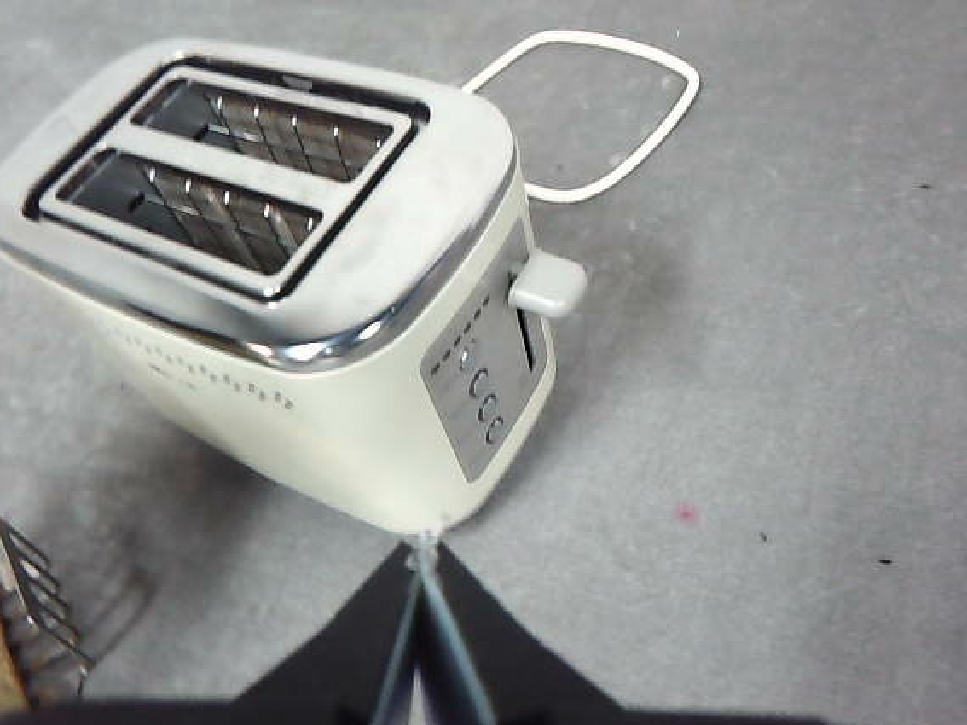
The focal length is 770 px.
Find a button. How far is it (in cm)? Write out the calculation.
Position in the image: (546, 284)
Edge pixels: (519, 276), (582, 297)
Size in the image = sqrt((582 - 519)**2 + (297 - 276)**2) = 66 px
Real size ~ 2.8 cm
Depth = focal length * real size / size in the image = 770 * 2.8 / 66 = 32.7 cm
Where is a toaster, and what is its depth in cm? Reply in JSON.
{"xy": [302, 290], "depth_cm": 28.8}
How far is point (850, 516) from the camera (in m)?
0.38
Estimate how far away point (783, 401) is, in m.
0.42
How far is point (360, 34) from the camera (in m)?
0.70
